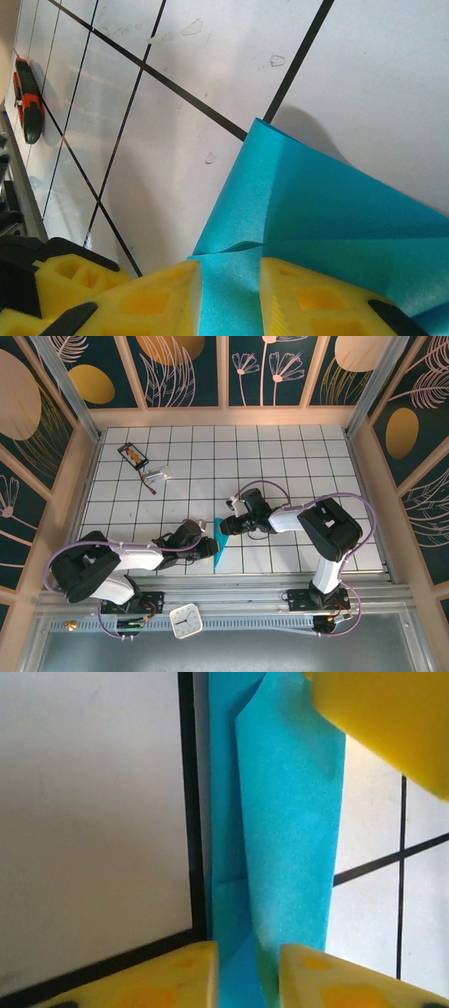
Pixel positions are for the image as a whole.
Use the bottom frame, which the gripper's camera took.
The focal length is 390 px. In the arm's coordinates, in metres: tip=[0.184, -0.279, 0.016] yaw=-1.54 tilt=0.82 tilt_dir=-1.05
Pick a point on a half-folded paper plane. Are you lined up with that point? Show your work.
Half-folded paper plane: at (288, 808)
Going straight down, the gripper lands at: (236, 957)
Offset right in the image ≈ 0.015 m
Offset up in the image ≈ 0.037 m
Image right, in the arm's axes = (cos(yaw), sin(yaw)) = (cos(-1.54), sin(-1.54)) = (0.031, -1.000)
Image up, in the arm's axes = (-sin(yaw), cos(yaw)) = (1.000, 0.031)
Move = offset right × image right + offset up × image up = 0.015 × (0.031, -1.000) + 0.037 × (1.000, 0.031) = (0.037, -0.014) m
Target = tip + move = (0.184, -0.279) + (0.037, -0.014) = (0.221, -0.293) m
Length of the move = √(0.037² + (-0.014)²) = 0.040 m
Lined up (within 0.02 m)? 0.040 ≥ 0.02, so no
